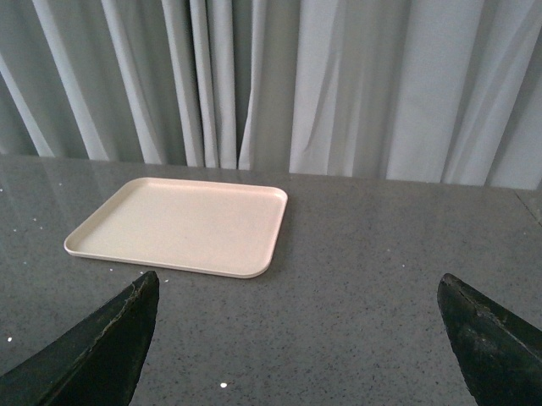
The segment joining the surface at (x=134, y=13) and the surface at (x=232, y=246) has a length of 44.5 centimetres.
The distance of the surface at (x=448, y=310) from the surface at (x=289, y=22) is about 55.8 centimetres.
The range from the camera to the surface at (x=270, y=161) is 70.3 centimetres.
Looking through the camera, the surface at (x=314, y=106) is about 58.2 centimetres away.
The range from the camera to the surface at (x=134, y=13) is 58.1 centimetres.
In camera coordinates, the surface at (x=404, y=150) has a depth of 61.5 centimetres.
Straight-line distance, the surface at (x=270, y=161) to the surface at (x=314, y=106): 16.2 centimetres.
